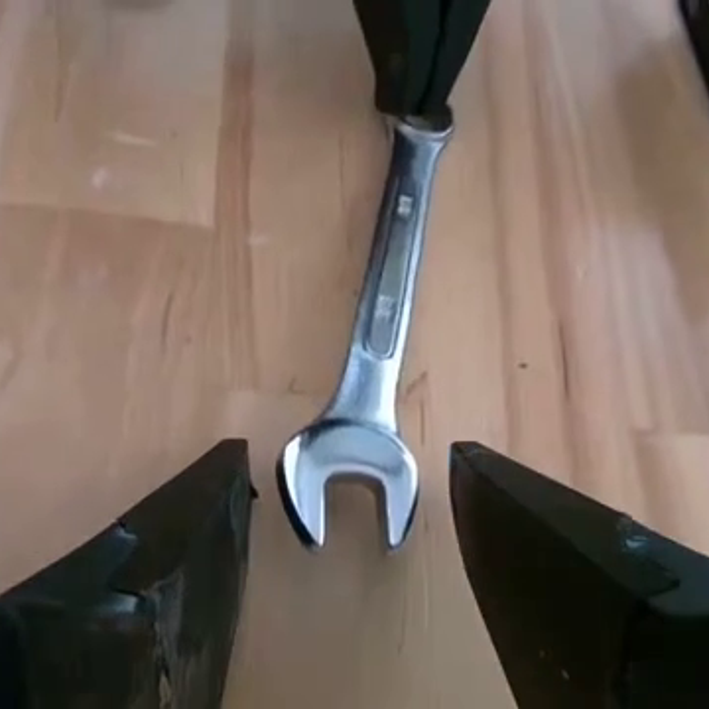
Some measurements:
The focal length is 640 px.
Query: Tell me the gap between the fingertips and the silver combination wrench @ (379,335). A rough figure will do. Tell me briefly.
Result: Looks like 1 inch.
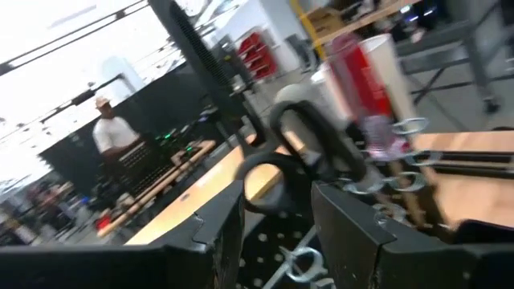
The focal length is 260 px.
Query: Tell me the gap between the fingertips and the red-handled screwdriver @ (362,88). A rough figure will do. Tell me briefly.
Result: Looks like 5 inches.
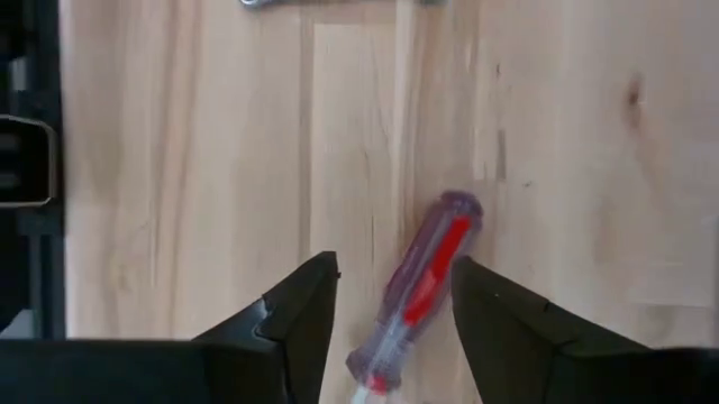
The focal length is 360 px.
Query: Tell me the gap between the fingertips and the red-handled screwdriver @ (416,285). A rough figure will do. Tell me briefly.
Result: Looks like 3 inches.
